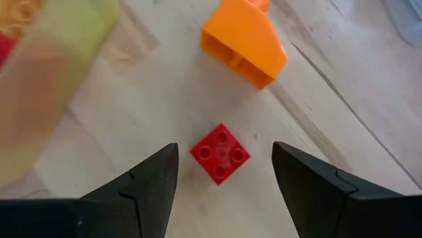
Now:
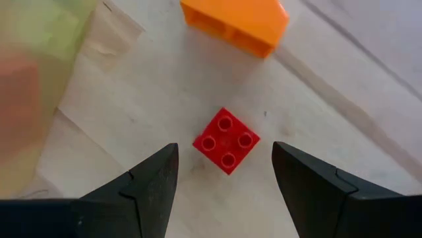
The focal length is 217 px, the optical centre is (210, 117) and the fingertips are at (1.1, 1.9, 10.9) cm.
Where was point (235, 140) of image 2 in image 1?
[229, 154]
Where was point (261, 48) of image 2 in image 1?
[260, 80]
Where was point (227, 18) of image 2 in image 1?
[236, 48]
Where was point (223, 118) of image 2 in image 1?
[221, 132]
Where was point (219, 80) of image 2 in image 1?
[220, 100]
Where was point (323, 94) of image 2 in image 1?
[305, 128]
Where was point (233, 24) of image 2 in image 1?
[241, 53]
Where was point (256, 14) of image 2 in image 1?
[262, 51]
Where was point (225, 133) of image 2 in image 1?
[221, 146]
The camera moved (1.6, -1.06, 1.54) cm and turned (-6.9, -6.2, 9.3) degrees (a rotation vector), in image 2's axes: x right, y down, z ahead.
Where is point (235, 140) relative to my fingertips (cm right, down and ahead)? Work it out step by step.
Same point in image 1: (229, 154)
Lens distortion: small
With the camera's turn undone = (229, 154) rotated by (6.9, 6.2, -9.3) degrees = (256, 123)
Disparity in x = 256 - 235 = 21 px
Pixels from centre = 256 - 210 = 46 px
Depth = (focal length * move right - pixels from centre * move ahead) / disparity = (217 * 1.6 - 46 * 1.54) / 21 = (347.2 - 70.84) / 21 = 276.36 / 21 = 13.2 cm
Right of the camera = (x - centre x) * depth / focal length = (235 - 210) * 13.2 / 217 = 1.5 cm
Down from the camera = (y - centre y) * depth / focal length = (140 - 117) * 13.2 / 217 = 1.4 cm
Offset = (right, down, depth) - fingertips = (1.5, 1.4, 13.2) - (1.1, 1.9, 10.9) = (0.4, -0.5, 2.3) cm
Between the fingers? no
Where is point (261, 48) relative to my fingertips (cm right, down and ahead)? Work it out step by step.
Same point in image 1: (260, 80)
Lens distortion: small
With the camera's turn undone = (260, 80) rotated by (6.9, 6.2, -9.3) degrees = (278, 41)
Disparity in x = 278 - 261 = 17 px
Pixels from centre = 278 - 210 = 68 px
Depth = (focal length * move right - pixels from centre * move ahead) / disparity = (217 * 1.6 - 68 * 1.54) / 17 = (347.2 - 104.72) / 17 = 242.48 / 17 = 14.3 cm
Right of the camera = (x - centre x) * depth / focal length = (261 - 210) * 14.3 / 217 = 3.4 cm
Down from the camera = (y - centre y) * depth / focal length = (48 - 117) * 14.3 / 217 = -4.5 cm
Offset = (right, down, depth) - fingertips = (3.4, -4.5, 14.3) - (1.1, 1.9, 10.9) = (2.3, -6.4, 3.4) cm
Between the fingers? no
